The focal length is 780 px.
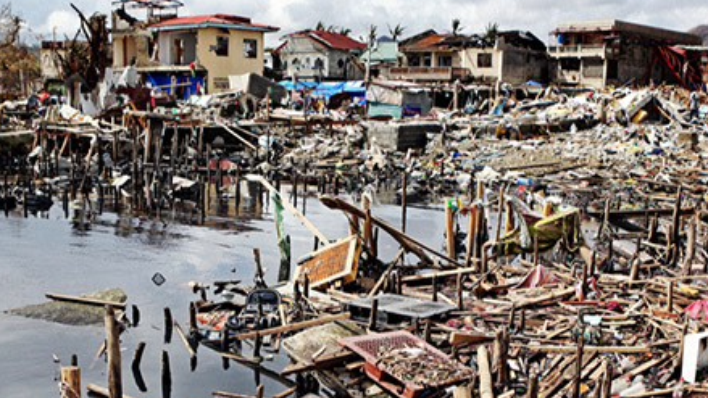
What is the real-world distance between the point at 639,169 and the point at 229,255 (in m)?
18.7

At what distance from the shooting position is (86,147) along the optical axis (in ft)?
128

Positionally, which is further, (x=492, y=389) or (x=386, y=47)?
(x=386, y=47)

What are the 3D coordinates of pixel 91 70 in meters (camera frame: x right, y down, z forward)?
(-17.23, -8.45, 51.10)

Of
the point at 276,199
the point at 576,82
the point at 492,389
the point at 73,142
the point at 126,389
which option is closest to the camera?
the point at 492,389

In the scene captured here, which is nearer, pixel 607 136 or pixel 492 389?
pixel 492 389

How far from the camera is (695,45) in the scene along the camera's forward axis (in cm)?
6119

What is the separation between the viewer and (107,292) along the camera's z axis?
54.9 ft

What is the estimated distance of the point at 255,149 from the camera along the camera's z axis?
131ft

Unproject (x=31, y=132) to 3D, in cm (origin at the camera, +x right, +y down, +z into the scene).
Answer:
(-1611, -330, 3885)

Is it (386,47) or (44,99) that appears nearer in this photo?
(44,99)

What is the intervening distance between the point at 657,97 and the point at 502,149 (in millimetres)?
11353

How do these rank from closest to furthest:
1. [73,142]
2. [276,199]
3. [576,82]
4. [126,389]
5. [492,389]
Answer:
[492,389]
[126,389]
[276,199]
[73,142]
[576,82]

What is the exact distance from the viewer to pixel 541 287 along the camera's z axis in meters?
14.8

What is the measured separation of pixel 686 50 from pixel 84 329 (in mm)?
53052

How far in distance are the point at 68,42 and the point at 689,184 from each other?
4558cm

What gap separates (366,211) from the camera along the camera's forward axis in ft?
52.5

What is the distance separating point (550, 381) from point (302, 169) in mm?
28626

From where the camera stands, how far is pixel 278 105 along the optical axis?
161 ft

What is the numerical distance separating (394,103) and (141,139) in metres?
19.0

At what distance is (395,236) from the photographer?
52.4ft

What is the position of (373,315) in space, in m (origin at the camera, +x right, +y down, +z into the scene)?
(0.31, 1.88, 12.66)

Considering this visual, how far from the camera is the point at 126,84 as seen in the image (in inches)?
1597
